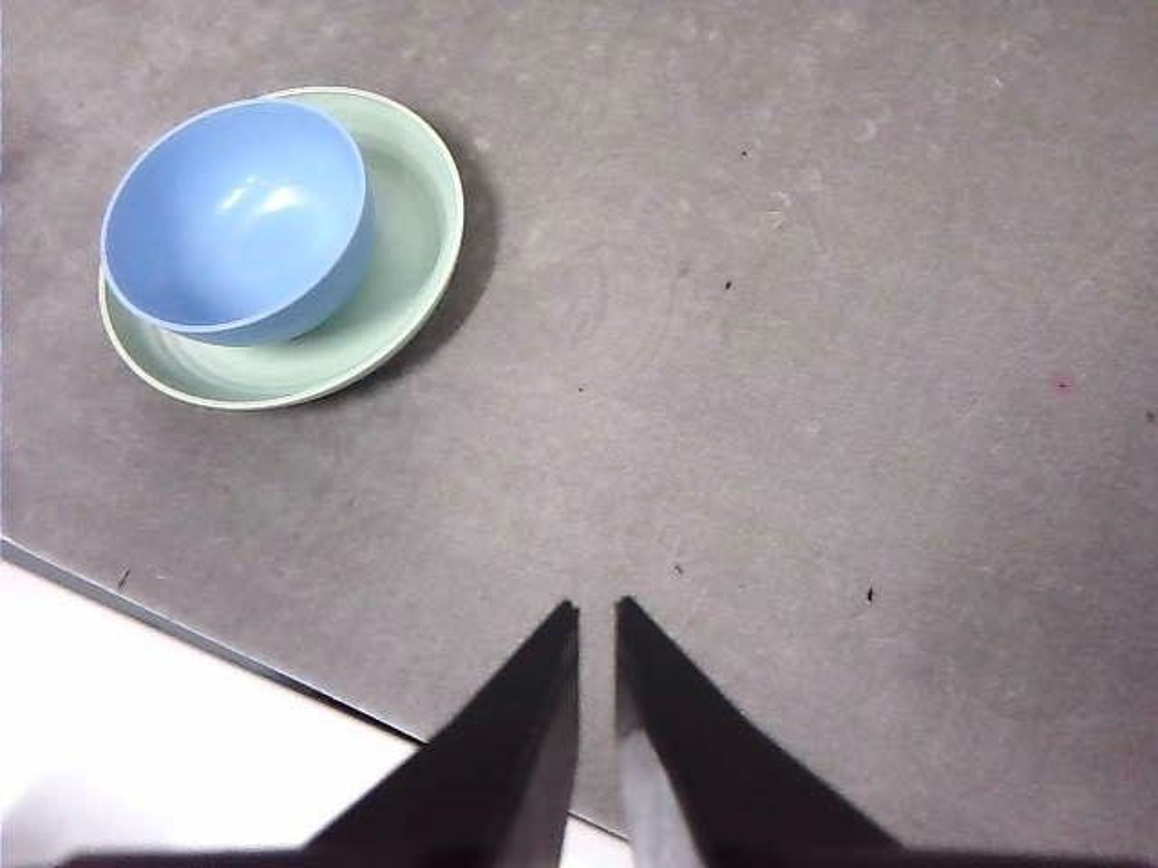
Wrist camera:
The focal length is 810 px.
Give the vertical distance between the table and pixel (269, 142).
Its height is 4 cm.

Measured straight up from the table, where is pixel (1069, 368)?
Its height is 0 cm.

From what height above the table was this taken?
It's 36 cm up.

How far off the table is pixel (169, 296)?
It's 3 cm up.

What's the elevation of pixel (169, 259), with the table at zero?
Its height is 3 cm.

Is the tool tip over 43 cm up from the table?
no

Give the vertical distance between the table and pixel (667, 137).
Its height is 0 cm.

